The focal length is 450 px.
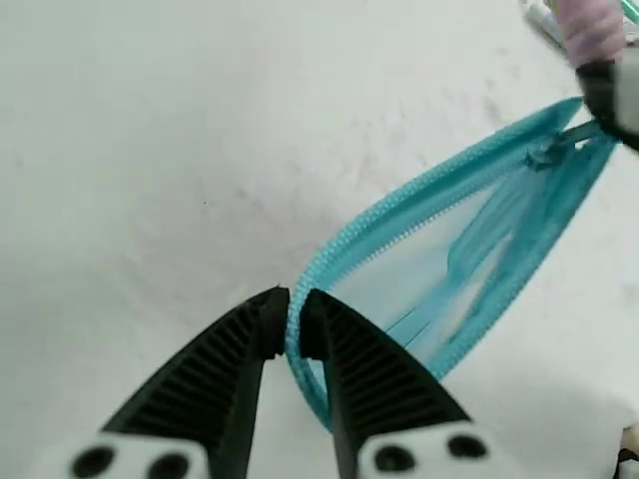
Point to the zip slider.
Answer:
[547,152]

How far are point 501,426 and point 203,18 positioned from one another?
35.4 cm

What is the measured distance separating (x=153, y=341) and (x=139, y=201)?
9.9 cm

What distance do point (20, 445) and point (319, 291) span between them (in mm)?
295

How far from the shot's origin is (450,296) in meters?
0.289

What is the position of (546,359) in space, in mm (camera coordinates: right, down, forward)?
(148, 79, 295)

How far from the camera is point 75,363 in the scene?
1.016 ft

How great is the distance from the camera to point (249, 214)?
31.8 cm

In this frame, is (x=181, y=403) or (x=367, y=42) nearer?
(x=181, y=403)

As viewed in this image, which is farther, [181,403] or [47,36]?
[47,36]

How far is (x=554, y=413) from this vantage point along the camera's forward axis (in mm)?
291

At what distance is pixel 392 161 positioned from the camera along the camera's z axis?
317 mm

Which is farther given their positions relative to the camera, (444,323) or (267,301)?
(444,323)

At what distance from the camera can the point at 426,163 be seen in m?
0.316

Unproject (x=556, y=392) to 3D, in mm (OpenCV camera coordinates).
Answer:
(153, 100, 292)

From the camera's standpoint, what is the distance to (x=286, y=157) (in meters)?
0.322

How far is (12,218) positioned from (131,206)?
8.7 cm

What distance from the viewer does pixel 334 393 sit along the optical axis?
0.308 feet
